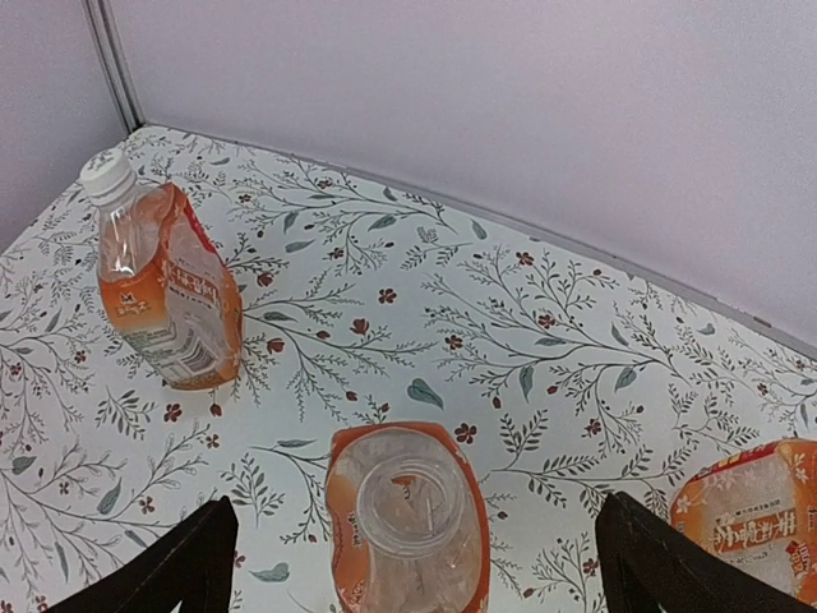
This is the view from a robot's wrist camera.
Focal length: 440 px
If pixel rows were numbered from the bottom of the photo upward, which of the bottle at 171,299 or the white cap at 106,175 would sit on a higher-numbered row?
The white cap.
If this photo were rotated 180 degrees, would the white cap at 106,175 end up left of centre?
No.
